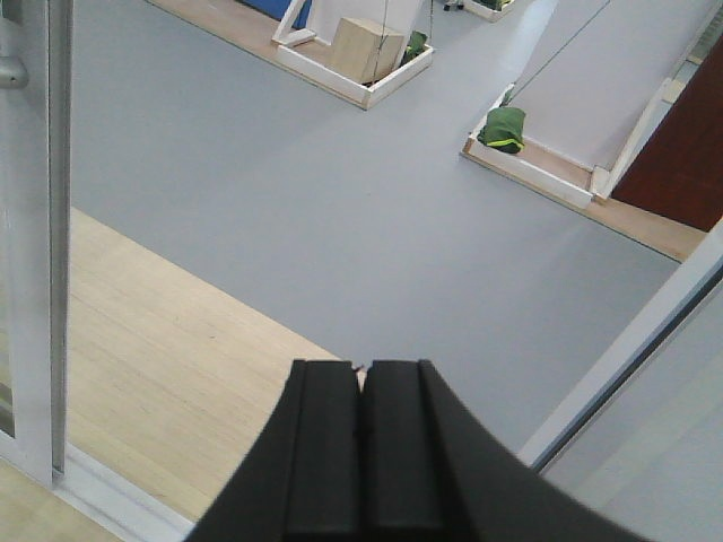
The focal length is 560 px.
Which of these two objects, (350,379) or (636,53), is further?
(636,53)

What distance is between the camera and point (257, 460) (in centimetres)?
8.3

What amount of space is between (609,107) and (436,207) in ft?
4.07

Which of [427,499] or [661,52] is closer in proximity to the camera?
[427,499]

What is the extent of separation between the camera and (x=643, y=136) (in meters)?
2.67

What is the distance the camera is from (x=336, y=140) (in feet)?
7.67

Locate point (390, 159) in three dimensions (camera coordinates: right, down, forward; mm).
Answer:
(128, -392, 2357)

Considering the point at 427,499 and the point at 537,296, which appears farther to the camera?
the point at 537,296

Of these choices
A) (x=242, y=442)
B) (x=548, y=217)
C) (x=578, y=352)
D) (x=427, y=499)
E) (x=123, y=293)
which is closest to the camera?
(x=427, y=499)

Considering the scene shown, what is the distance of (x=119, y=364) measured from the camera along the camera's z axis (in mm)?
1188

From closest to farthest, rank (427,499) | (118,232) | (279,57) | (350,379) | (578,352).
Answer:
(427,499) → (350,379) → (118,232) → (578,352) → (279,57)

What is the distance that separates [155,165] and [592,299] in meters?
1.58

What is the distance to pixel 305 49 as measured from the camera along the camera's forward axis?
3.00 m

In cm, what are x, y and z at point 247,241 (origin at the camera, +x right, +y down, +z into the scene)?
(-33.3, -3.4, 165.7)

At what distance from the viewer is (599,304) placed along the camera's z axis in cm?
201.8

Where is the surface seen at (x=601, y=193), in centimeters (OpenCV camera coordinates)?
(115.0, -28.0, 267.2)

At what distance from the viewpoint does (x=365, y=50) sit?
103.32 inches

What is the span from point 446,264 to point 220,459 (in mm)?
1048

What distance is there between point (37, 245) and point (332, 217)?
1.29m

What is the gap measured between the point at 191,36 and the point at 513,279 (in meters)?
1.90

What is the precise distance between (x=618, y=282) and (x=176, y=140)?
1735 mm

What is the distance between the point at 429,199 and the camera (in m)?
2.21

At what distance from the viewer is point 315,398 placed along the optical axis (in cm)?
9.7
